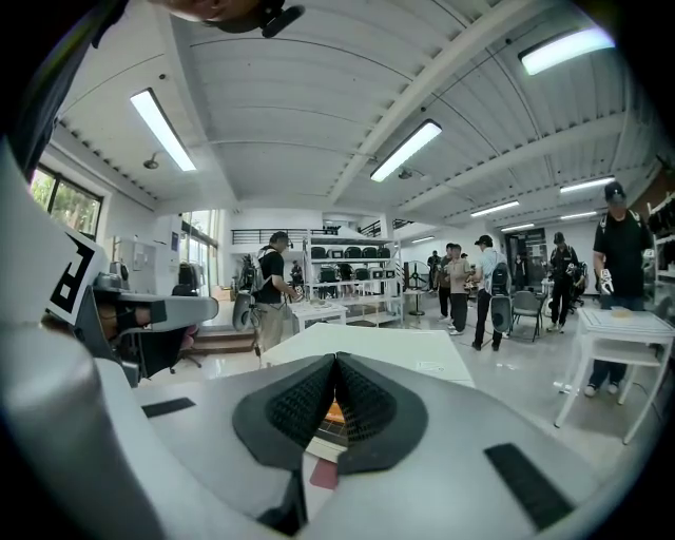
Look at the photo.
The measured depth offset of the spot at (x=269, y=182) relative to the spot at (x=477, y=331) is 0.61 meters.
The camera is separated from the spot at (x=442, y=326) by 2.97 meters.
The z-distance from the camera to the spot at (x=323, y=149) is 1.89 meters.
